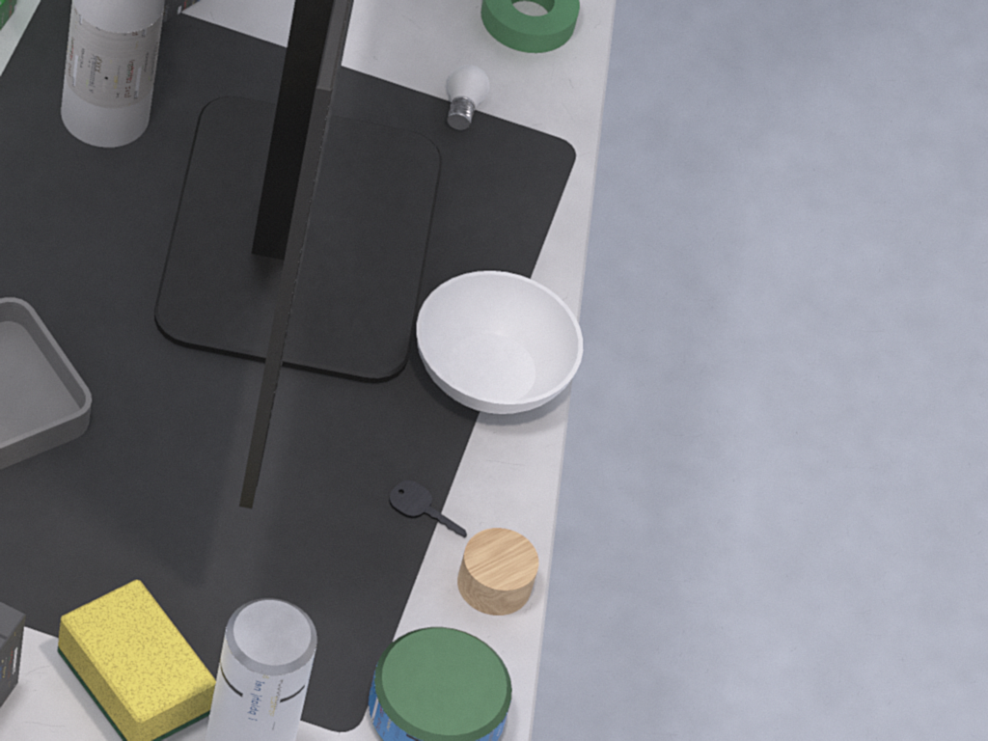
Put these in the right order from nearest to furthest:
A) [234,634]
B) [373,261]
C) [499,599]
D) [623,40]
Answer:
[234,634] < [499,599] < [373,261] < [623,40]

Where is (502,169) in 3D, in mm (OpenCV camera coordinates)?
(6, -139, 2587)

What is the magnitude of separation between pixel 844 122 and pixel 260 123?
44.82 inches

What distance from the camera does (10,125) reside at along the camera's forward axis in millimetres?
2540

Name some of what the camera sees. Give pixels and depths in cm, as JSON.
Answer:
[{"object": "key", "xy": [419, 505], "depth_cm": 239.7}, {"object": "bowl", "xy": [498, 342], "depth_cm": 248.8}]

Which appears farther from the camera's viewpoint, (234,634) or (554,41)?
(554,41)

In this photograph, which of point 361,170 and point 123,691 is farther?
point 361,170

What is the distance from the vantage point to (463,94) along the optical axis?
2.59 metres

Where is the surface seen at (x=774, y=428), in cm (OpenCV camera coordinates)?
(25.0, 5.2, 334.3)

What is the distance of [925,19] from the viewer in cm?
368.8

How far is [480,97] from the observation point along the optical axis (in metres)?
2.60

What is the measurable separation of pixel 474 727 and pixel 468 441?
0.802 feet

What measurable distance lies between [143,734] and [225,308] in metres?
0.34

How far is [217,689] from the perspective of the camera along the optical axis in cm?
219.9

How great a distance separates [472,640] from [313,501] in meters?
0.16

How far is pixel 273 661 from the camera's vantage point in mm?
2151

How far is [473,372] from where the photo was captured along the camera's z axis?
8.099ft

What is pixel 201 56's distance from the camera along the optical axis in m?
2.61
